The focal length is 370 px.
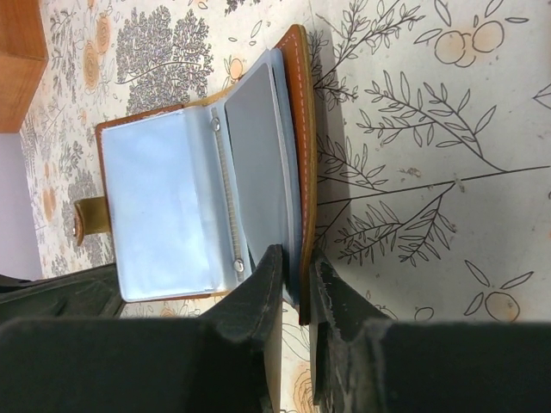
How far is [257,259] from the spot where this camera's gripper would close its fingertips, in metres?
0.029

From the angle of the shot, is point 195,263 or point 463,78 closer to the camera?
point 463,78

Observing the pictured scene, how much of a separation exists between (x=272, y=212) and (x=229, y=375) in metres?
0.110

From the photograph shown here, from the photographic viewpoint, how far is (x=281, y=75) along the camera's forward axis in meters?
0.138

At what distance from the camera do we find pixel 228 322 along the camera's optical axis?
7.5 cm

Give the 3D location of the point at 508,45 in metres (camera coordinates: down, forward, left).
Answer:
(-0.043, 0.094, -0.062)

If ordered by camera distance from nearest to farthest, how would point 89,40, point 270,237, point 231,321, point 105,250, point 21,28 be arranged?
point 231,321
point 270,237
point 89,40
point 105,250
point 21,28

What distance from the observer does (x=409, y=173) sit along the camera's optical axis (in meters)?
0.120

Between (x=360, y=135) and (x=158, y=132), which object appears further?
(x=158, y=132)

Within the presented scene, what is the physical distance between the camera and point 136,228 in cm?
20.0

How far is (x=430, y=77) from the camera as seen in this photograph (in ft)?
0.364

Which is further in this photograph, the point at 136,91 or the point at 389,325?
the point at 136,91

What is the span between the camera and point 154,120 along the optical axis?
0.657 feet

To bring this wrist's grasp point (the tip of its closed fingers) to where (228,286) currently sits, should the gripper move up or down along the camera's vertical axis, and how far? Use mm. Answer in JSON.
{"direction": "down", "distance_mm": 21}

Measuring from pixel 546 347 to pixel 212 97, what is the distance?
7.53 inches

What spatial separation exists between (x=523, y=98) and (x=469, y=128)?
1.5 centimetres

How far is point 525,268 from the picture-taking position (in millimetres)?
97

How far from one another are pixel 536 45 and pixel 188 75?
0.568 ft

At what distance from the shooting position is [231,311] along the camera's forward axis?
0.083 metres

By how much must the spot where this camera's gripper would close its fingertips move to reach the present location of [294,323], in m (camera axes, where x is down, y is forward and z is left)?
(0.034, 0.024, 0.000)

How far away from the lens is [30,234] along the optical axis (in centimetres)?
64.2

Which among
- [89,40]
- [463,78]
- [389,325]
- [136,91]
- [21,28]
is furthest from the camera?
[21,28]

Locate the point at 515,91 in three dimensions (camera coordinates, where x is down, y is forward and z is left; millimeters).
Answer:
(-31, 94, -64)

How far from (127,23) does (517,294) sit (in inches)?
11.17

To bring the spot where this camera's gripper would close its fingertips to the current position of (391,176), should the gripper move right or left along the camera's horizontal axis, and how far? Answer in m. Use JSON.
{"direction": "right", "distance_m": 0.030}

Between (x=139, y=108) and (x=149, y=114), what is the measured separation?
0.069m

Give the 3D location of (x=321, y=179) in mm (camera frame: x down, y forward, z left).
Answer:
(-11, 149, -19)
